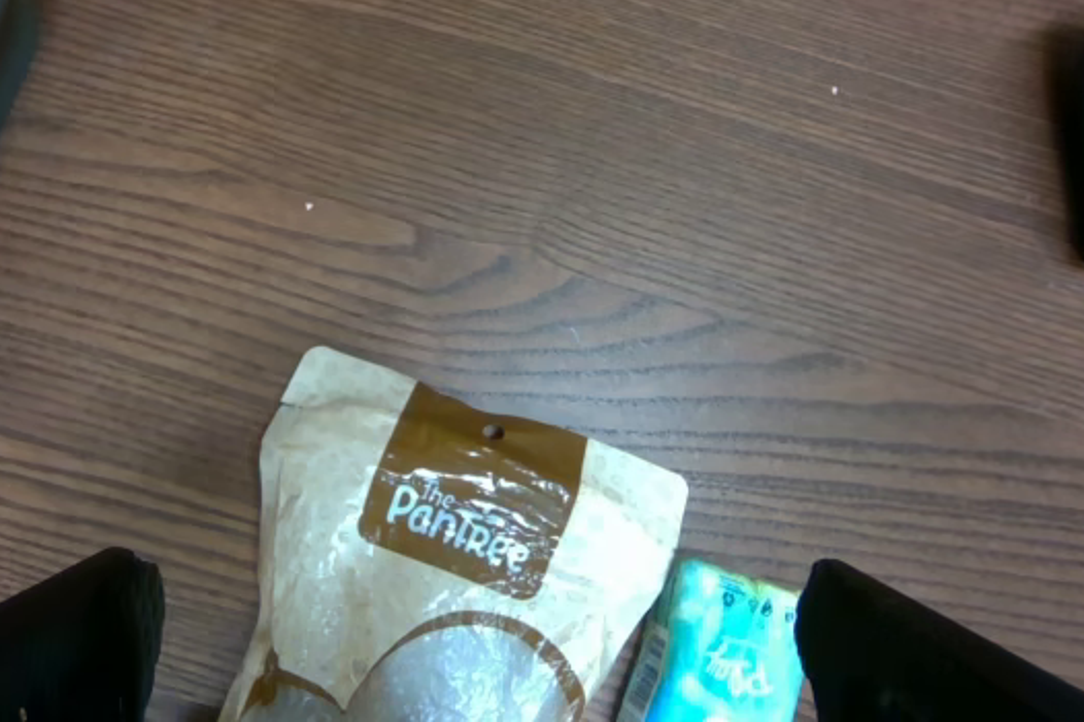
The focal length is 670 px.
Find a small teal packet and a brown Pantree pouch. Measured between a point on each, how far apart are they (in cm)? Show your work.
Small teal packet: pixel (716, 673), depth ≈ 22.9 cm
Brown Pantree pouch: pixel (468, 533), depth ≈ 22.9 cm
Gap in the image plane ≈ 9.8 cm
Depth gap = 22.9 - 22.9 = 0.0 cm
Straight-line distance = sqrt(gap in the image plane^2 + depth gap^2) = sqrt(9.8^2 + 0.0^2) = 9.8 cm
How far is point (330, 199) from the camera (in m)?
0.271
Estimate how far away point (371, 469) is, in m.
0.227
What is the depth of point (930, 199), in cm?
29.8
